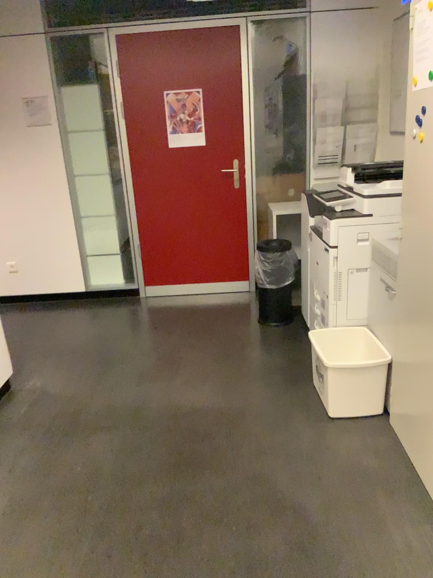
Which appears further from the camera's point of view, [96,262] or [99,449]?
[96,262]

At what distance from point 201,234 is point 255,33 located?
161cm

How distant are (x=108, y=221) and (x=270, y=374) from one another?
2.17 m

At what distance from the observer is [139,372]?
297 cm

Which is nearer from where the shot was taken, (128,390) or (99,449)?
(99,449)

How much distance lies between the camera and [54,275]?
4.28 metres

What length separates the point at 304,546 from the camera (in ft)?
5.49

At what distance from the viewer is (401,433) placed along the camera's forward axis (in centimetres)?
216

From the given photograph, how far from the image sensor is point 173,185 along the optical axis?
13.1 feet

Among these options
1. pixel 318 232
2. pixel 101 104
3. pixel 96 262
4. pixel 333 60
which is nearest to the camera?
pixel 318 232

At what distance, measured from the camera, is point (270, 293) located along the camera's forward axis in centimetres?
354

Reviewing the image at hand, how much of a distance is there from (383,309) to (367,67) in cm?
223

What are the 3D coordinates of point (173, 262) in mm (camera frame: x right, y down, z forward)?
(-367, -182, 4234)

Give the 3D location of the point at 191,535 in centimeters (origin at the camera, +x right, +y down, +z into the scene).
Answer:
(-9, 92, 175)

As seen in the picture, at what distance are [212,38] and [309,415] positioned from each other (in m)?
2.84

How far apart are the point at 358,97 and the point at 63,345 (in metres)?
2.90

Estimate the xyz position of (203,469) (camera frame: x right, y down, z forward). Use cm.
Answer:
(-5, 81, 209)

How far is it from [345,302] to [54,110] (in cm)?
273

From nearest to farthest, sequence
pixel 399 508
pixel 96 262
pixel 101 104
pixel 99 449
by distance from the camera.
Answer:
1. pixel 399 508
2. pixel 99 449
3. pixel 101 104
4. pixel 96 262

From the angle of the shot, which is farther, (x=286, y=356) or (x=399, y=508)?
(x=286, y=356)

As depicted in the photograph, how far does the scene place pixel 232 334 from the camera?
3.43m

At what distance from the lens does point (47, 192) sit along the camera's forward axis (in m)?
4.03

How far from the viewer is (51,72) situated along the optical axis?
12.4 ft
